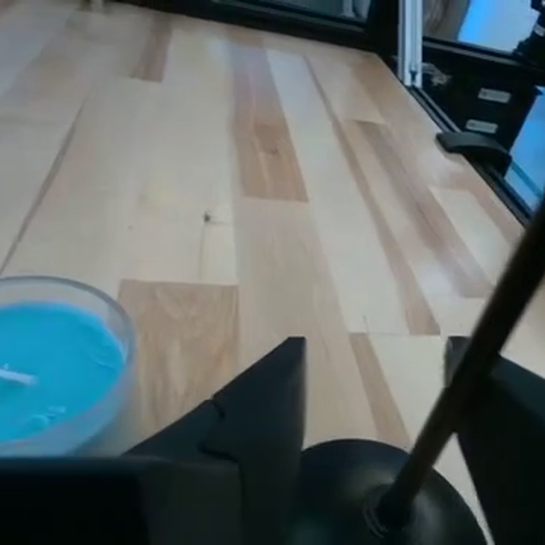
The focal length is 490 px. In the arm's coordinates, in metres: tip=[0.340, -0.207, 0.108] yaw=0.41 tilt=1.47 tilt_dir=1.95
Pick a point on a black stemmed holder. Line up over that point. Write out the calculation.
Black stemmed holder: pixel (367, 471)
Going straight down, the gripper lands at: (323, 509)
Offset right in the image: about 0.012 m
Offset up in the image: about 0.013 m
Image right, in the arm's axes = (cos(yaw), sin(yaw)) = (cos(0.41), sin(0.41)) = (0.917, 0.399)
Image up, in the arm's axes = (-sin(yaw), cos(yaw)) = (-0.399, 0.917)
Move = offset right * image right + offset up * image up = 0.012 * (0.917, 0.399) + 0.013 * (-0.399, 0.917) = (0.006, 0.017) m
New position = tip + move = (0.340, -0.207) + (0.006, 0.017) = (0.346, -0.190) m
Distance to move = sqrt(0.006^2 + 0.017^2) = 0.018 m
Lined up to begin with (within 0.02 m)? 0.018 < 0.02, so yes
